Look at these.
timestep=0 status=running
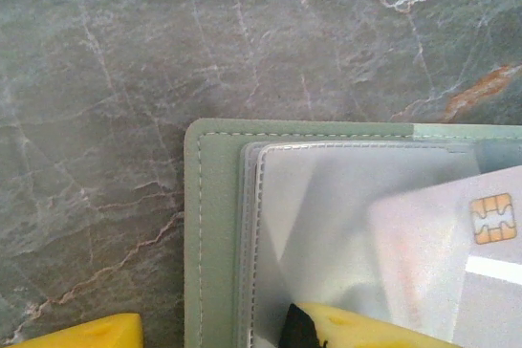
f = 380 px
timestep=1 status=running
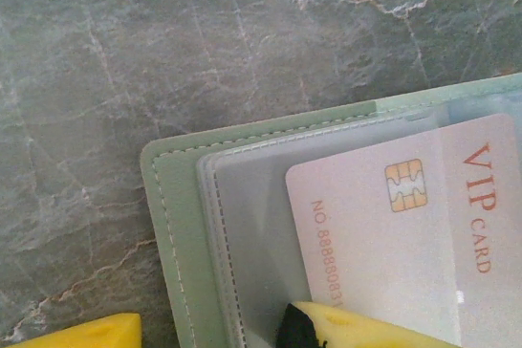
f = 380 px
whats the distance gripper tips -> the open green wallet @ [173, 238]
Around 0.9 inches.
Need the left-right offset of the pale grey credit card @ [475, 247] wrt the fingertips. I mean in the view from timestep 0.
2.6 inches right.
